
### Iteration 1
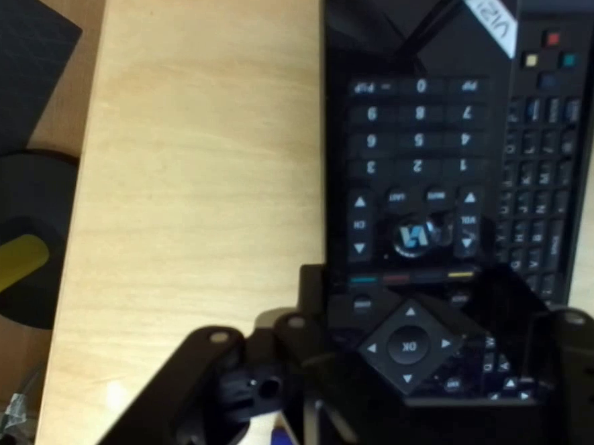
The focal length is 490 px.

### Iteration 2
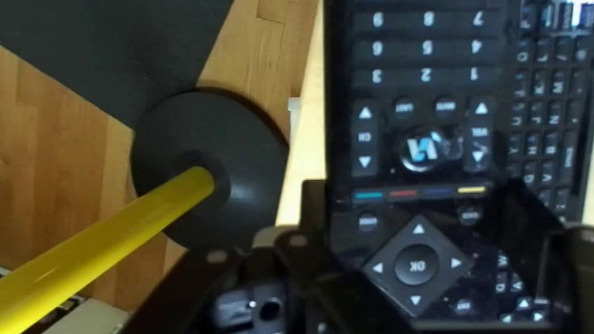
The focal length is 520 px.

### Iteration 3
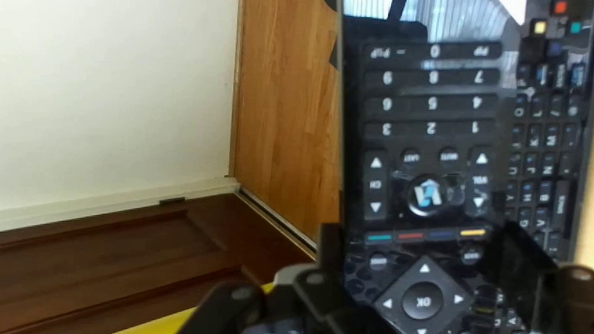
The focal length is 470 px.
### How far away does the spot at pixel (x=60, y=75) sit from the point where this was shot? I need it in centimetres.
174.0 cm

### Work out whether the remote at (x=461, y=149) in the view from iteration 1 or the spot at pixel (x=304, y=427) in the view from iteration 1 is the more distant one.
the remote at (x=461, y=149) in the view from iteration 1

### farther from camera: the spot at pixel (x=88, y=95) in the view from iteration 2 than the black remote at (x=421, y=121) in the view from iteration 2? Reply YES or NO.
YES

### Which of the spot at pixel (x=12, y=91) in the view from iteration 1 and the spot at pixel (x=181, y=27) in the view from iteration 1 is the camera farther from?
the spot at pixel (x=12, y=91) in the view from iteration 1

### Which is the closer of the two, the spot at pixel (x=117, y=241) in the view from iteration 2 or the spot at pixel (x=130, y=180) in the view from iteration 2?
the spot at pixel (x=117, y=241) in the view from iteration 2

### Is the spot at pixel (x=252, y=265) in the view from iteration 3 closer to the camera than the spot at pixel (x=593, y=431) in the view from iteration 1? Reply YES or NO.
NO

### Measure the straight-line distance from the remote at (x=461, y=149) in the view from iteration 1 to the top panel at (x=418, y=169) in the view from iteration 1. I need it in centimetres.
1.4 cm

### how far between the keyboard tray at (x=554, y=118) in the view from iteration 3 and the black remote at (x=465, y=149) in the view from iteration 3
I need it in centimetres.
3.2 cm

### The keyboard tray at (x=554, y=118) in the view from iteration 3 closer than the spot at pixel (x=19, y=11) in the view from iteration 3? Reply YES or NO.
YES

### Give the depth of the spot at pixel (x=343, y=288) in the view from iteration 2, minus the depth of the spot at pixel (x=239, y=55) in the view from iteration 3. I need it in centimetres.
-193.7 cm

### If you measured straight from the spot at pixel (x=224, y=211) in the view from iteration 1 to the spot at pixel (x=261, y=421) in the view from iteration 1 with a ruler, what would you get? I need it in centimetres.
9.1 cm

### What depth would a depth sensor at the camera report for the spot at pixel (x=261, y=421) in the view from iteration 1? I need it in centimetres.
20.4 cm

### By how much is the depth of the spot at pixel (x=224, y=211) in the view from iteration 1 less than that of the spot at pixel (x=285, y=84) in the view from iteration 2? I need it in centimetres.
80.2 cm

